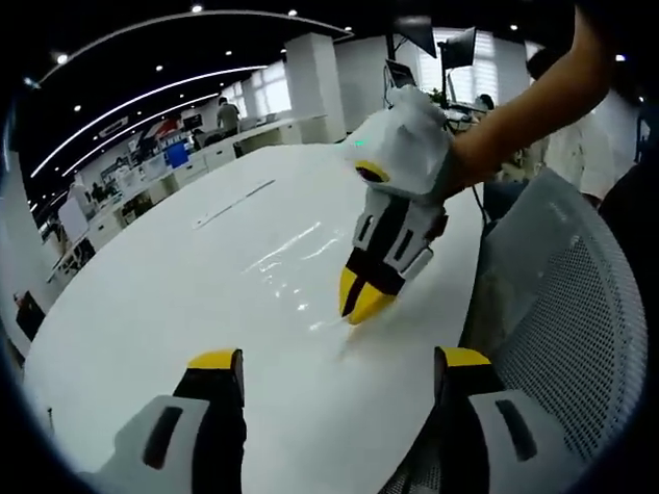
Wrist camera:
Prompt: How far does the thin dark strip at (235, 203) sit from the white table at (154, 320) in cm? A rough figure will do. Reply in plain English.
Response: A string stretched from the white table at (154, 320) to the thin dark strip at (235, 203) would measure 39 cm.

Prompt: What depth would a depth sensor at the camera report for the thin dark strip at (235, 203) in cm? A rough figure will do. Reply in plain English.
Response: From where the picture was taken, the thin dark strip at (235, 203) is about 57 cm away.

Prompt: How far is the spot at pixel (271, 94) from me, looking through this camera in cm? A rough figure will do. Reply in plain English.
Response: The range from the camera to the spot at pixel (271, 94) is 442 cm.

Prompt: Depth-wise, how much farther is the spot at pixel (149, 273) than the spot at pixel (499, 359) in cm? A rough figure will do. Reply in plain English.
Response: Along the viewing axis, the spot at pixel (149, 273) lies beyond the spot at pixel (499, 359) by 23 cm.

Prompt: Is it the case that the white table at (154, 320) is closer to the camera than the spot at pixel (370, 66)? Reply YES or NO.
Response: YES

